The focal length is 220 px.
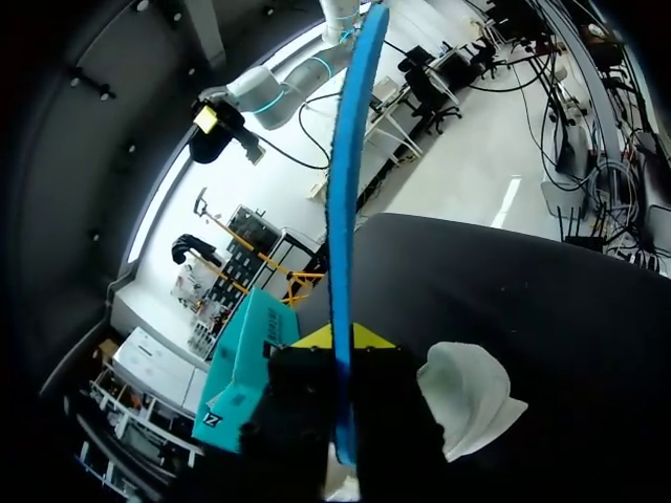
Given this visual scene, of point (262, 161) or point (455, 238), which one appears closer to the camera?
point (455, 238)

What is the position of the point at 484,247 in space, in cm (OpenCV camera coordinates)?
(19.9, 0.1, 25.7)

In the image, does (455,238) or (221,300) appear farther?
(221,300)

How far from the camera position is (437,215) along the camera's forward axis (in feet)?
5.569

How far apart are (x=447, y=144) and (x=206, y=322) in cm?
444.0

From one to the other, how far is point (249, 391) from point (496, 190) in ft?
5.659

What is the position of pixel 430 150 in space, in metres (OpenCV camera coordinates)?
(1.184, -1.269, 2.541)

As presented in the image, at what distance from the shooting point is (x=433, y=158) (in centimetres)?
233.9

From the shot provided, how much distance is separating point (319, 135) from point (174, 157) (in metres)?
2.080

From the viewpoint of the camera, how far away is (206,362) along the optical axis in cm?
279.2

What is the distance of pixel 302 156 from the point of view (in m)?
2.870

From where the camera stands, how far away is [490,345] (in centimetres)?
17.4

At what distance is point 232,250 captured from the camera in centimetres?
262.9

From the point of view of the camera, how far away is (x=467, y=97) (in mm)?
2495

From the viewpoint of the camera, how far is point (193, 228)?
107.21 inches

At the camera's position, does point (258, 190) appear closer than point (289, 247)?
Yes

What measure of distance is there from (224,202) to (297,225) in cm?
110.6

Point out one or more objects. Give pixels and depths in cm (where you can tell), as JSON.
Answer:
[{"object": "insole", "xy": [345, 241], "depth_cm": 6.6}, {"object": "shoe", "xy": [467, 398]}]
